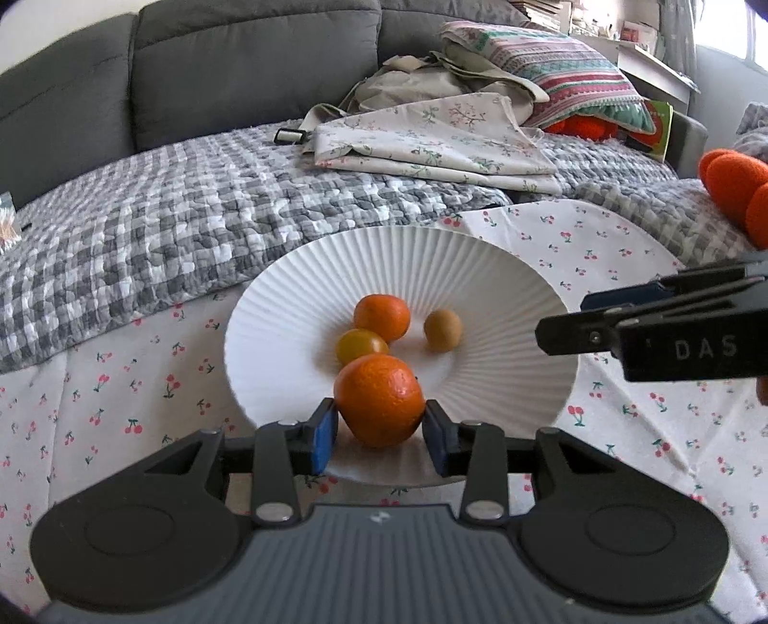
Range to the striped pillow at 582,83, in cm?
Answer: 44.6 centimeters
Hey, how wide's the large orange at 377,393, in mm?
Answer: 31 millimeters
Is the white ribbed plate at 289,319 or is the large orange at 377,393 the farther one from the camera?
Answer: The white ribbed plate
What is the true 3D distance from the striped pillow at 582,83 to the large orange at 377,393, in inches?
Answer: 25.7 inches
